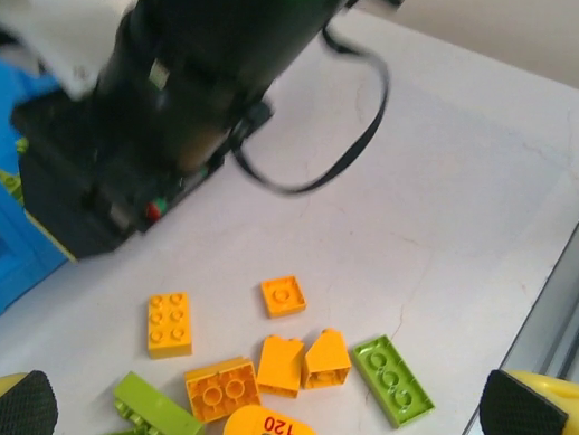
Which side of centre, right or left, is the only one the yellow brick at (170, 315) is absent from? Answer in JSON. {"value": "right"}
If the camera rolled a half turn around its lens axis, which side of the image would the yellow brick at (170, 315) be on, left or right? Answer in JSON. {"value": "right"}
